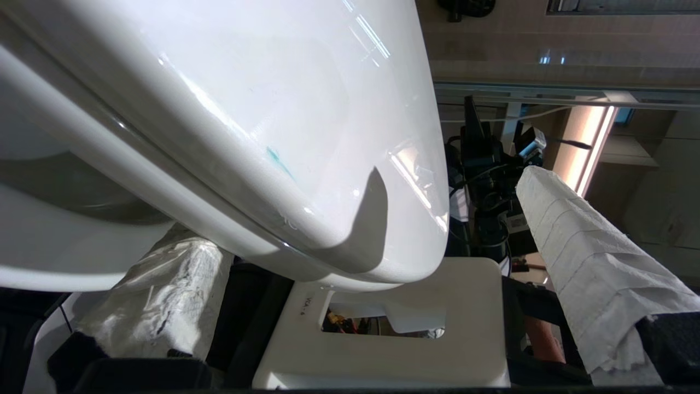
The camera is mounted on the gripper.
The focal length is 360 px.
Find out if pixel (x=496, y=32) is farther than 100 cm from the camera
Yes.
Find out if pixel (x=698, y=185) is farther than 470 cm from the camera
No.
Find out if pixel (x=496, y=254) is farther than 50 cm from the camera
Yes.
Find out if pixel (x=341, y=377) is farther than 30 cm from the camera
Yes.
Find out if pixel (x=226, y=337) is farther than 80 cm from the camera
No.
Find out if pixel (x=449, y=34) is farther than 200 cm from the camera
No.
Depth to pixel (x=472, y=63), please. Use cm. Tell me briefly.
Roughly 118.0 cm from the viewpoint.
Find the distance between pixel (x=496, y=32) and pixel (x=449, y=34). Use cm. Tell me briefly.
They're about 19.6 cm apart.
